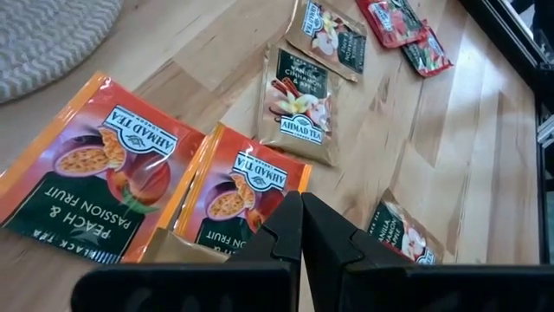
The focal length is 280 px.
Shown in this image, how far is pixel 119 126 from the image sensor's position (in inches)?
5.21

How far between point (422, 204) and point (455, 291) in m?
0.223

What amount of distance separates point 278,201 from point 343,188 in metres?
0.057

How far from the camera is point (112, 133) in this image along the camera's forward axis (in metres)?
0.130

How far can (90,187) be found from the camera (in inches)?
4.71

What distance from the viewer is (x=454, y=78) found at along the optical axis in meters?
0.328

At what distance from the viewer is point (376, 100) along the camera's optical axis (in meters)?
0.243

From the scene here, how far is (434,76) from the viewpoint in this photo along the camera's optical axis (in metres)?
0.307

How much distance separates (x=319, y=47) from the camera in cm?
22.4

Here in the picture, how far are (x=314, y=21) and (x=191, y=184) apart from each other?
170mm

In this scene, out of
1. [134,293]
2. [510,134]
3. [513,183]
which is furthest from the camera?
[510,134]

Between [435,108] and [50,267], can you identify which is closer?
[50,267]

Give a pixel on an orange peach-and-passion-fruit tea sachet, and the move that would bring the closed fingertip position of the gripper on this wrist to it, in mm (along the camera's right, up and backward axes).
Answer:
(238, 192), offset (-32, 0, -42)

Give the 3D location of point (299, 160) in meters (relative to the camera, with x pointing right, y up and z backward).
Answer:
(0.014, -0.002, -0.184)

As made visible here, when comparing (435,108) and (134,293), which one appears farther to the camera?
(435,108)

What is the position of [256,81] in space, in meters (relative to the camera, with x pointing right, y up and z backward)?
(-0.015, 0.050, -0.185)

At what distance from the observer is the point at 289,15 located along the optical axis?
0.716 feet

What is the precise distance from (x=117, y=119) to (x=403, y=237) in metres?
0.199
